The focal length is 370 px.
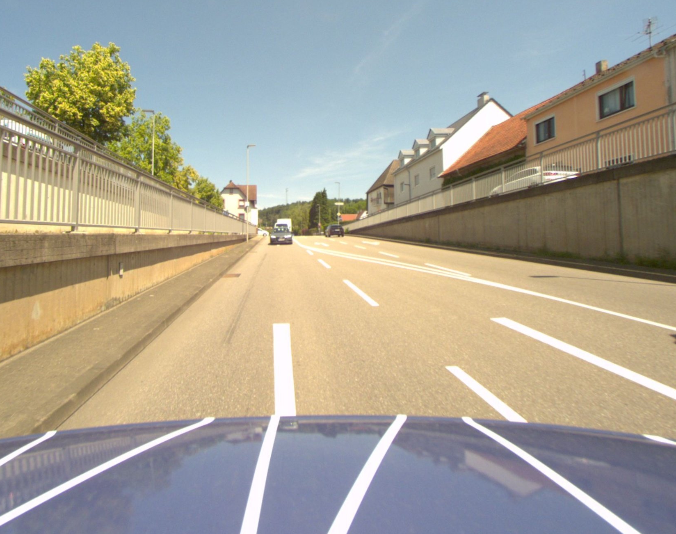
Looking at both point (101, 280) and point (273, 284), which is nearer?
point (101, 280)

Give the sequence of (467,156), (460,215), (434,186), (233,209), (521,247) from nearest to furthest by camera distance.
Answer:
(521,247) < (460,215) < (467,156) < (434,186) < (233,209)

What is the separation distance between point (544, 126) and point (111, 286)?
2788 centimetres

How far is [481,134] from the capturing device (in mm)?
38389

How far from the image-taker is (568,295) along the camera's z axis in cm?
902

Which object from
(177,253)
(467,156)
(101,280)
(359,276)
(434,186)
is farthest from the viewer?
(434,186)

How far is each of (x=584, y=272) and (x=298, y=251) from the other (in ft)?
47.3

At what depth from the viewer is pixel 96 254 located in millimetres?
5094

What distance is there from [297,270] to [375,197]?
4762 centimetres

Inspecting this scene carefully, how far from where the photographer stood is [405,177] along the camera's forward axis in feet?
156

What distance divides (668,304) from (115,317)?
392 inches

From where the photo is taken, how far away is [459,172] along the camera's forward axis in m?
34.3

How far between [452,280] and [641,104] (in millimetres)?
15931

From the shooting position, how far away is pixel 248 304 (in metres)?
7.78

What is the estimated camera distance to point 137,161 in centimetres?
2720

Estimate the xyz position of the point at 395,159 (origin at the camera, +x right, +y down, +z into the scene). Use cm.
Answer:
(839, -1679, 5889)

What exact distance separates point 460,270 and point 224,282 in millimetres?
7583

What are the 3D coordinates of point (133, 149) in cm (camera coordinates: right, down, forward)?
(-1668, -951, 2731)

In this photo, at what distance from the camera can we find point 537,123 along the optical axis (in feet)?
84.9

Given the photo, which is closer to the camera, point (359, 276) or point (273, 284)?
point (273, 284)

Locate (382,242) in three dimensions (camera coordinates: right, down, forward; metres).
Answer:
(3.16, -2.05, 30.48)

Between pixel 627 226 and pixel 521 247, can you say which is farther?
pixel 521 247

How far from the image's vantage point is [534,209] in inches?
613
